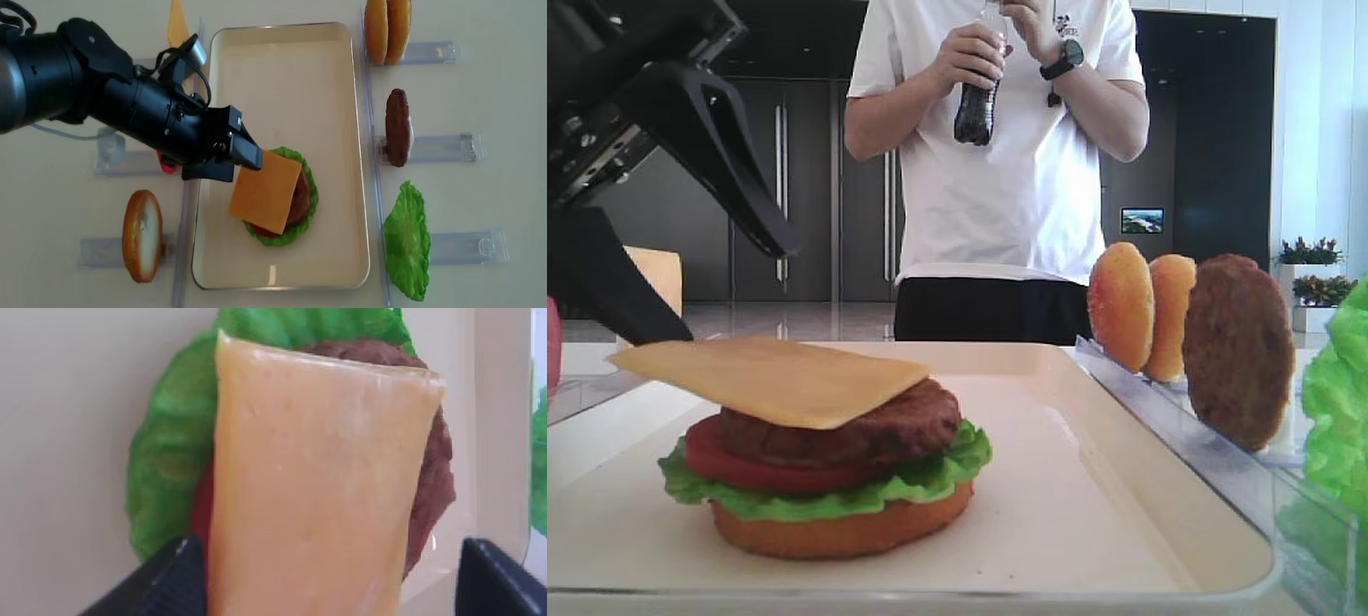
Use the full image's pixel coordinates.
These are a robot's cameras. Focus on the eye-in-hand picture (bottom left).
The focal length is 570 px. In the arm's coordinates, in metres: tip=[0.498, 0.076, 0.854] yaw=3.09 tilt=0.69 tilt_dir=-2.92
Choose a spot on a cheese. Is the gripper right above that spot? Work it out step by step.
Cheese: pixel (310, 526)
Where the gripper would land: (300, 544)
Offset right in the image ≈ 0.003 m
Offset up in the image ≈ 0.004 m
Image right, in the arm's axes = (cos(yaw), sin(yaw)) = (cos(3.09), sin(3.09)) = (-0.999, 0.052)
Image up, in the arm's axes = (-sin(yaw), cos(yaw)) = (-0.052, -0.999)
Move = offset right × image right + offset up × image up = 0.003 × (-0.999, 0.052) + 0.004 × (-0.052, -0.999) = (-0.003, -0.004) m
Target = tip + move = (0.498, 0.076) + (-0.003, -0.004) = (0.495, 0.072) m
Distance to move = √((-0.003)² + (-0.004)²) = 0.005 m
Lined up (within 0.02 m)? 0.005 < 0.02, so yes
